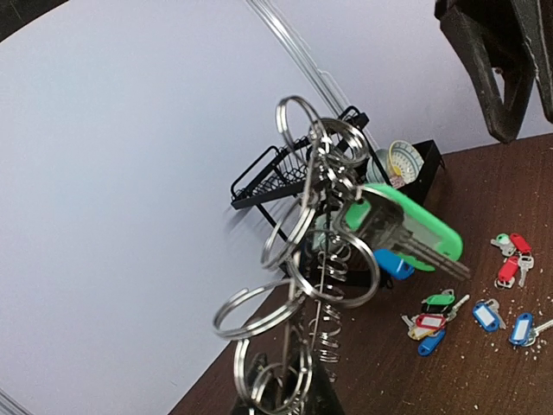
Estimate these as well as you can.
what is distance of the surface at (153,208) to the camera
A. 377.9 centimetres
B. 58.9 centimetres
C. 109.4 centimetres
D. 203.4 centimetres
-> B.
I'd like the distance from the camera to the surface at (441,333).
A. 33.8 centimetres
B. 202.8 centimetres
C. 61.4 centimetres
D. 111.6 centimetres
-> A.
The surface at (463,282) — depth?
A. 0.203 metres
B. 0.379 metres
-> B.
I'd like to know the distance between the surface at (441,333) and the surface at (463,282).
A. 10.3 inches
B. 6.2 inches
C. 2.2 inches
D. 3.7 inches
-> D.
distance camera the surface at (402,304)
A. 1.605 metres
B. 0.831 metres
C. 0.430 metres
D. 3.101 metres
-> C.
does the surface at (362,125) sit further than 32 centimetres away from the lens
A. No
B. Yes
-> B.
